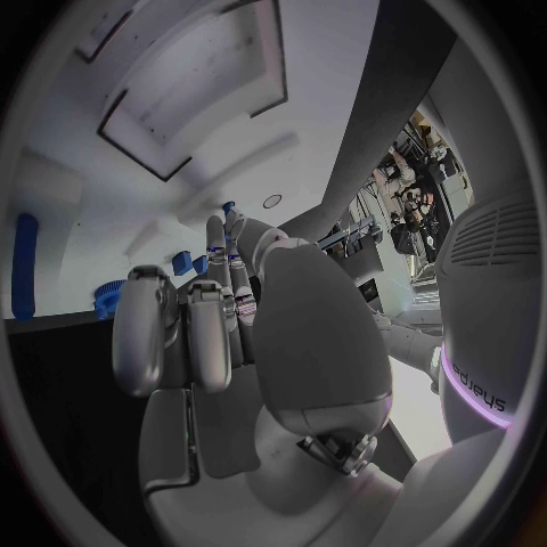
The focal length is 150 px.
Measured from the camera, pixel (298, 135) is 99 millimeters away.
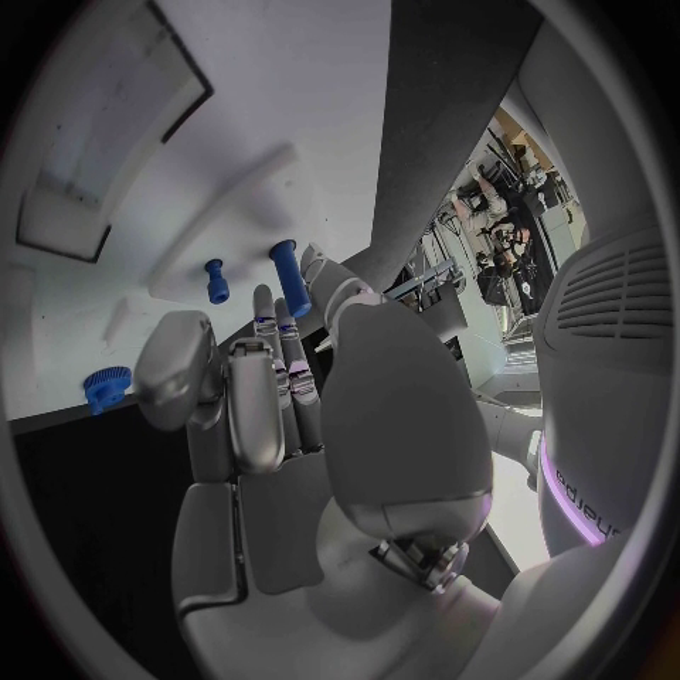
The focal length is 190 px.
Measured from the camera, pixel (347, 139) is 83 millimeters away.
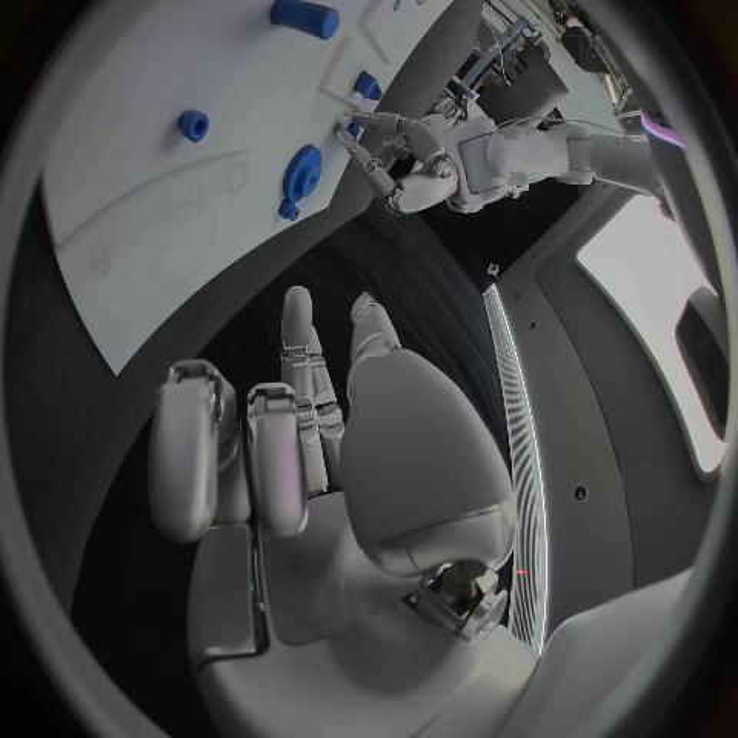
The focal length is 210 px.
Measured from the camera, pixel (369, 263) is 1020 millimeters away.
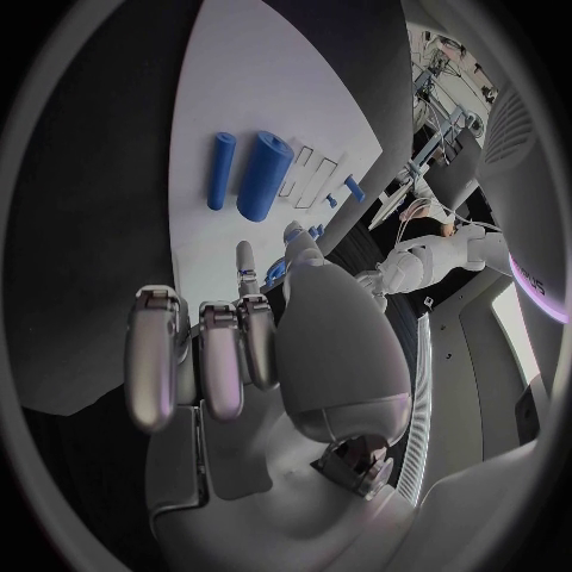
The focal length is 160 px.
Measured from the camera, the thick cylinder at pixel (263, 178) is 118 millimeters away.
